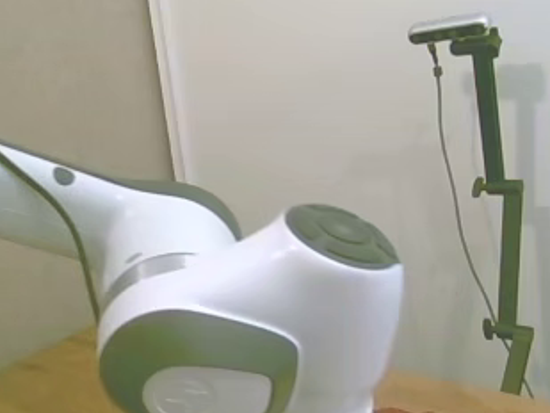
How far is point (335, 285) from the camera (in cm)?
36.9
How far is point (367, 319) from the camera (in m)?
0.38
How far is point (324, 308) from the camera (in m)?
0.38
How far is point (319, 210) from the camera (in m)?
0.40
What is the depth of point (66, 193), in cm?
44.3
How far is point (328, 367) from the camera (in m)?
0.39
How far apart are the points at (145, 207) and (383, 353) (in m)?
0.17
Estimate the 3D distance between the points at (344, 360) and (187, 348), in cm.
9.2
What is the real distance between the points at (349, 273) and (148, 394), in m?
0.12
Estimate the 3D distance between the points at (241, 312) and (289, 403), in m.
0.07
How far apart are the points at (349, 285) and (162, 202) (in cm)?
14.8
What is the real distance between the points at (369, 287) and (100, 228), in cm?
18.4
